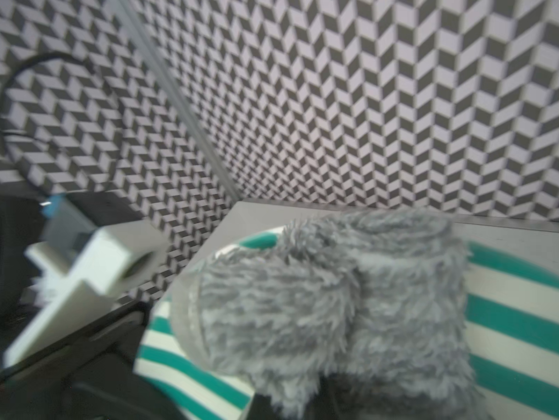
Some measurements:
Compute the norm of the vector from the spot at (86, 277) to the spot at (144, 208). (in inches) 21.0 inches
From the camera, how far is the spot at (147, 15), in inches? 18.5 inches
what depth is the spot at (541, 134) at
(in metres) 0.313 metres
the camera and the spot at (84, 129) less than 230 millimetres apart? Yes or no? no
